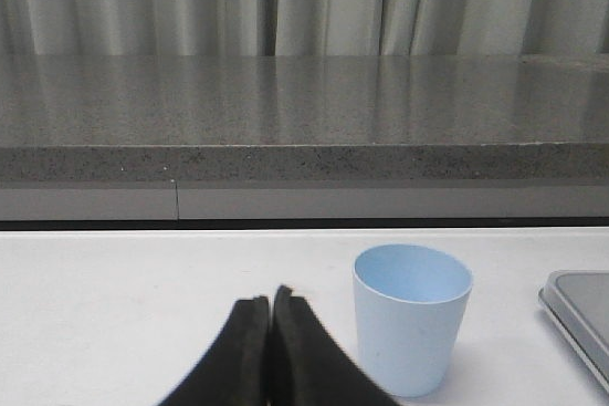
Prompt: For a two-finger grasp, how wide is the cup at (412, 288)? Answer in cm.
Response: 6.3 centimeters

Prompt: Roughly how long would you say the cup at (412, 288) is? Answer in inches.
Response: 4.0 inches

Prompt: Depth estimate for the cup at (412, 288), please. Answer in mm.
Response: 389 millimeters

